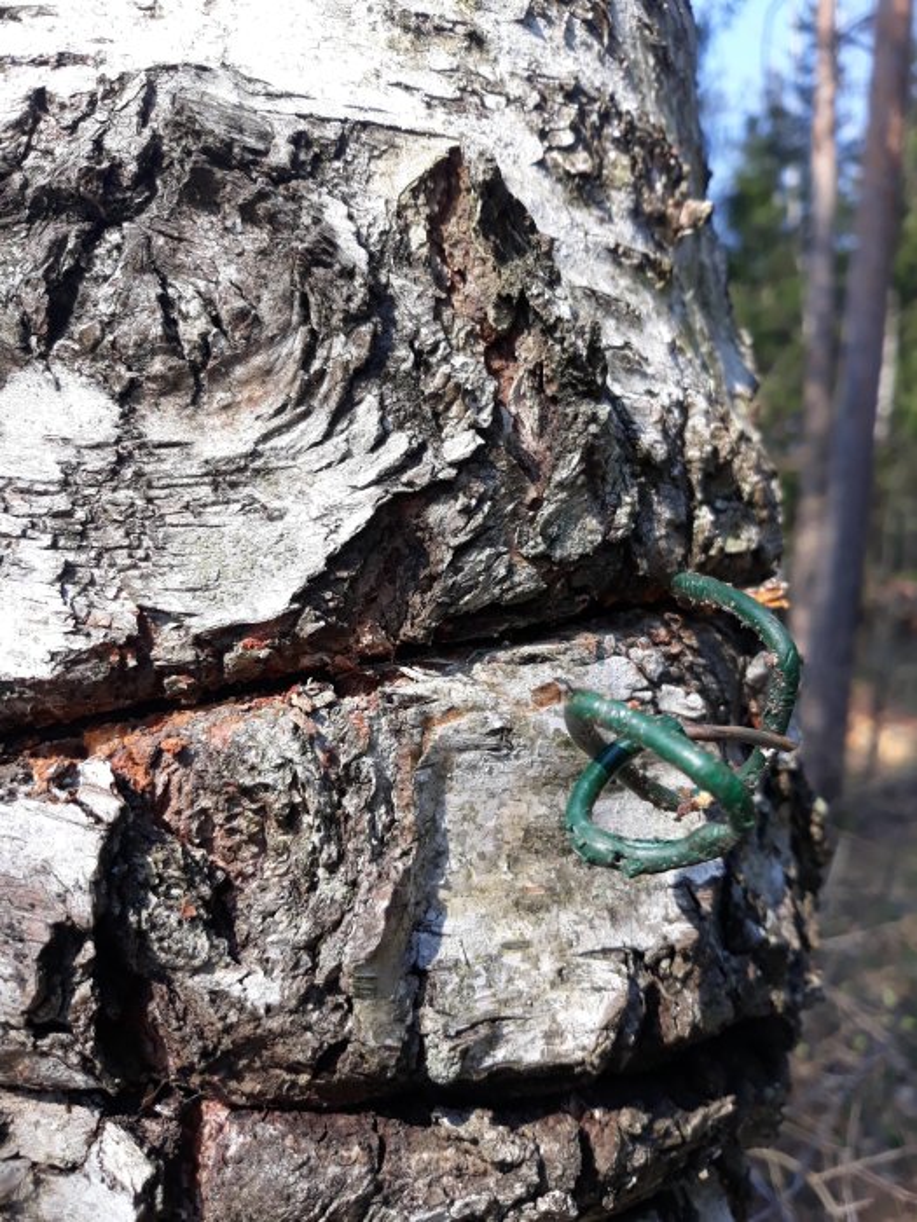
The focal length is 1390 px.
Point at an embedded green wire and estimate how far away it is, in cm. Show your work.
Pixel: (676, 751)
Opposite edges: (603, 863), (767, 611)
Span in the image = sqrt((767 - 603)**2 + (863 - 611)**2) = 301 px
Physical span ~ 8.0 cm
Depth = focal length * physical span / span in the image = 1390 * 8.0 / 301 = 36.9 cm
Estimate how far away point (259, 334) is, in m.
0.378
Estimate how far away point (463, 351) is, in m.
0.383
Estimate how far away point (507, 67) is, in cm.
39.3
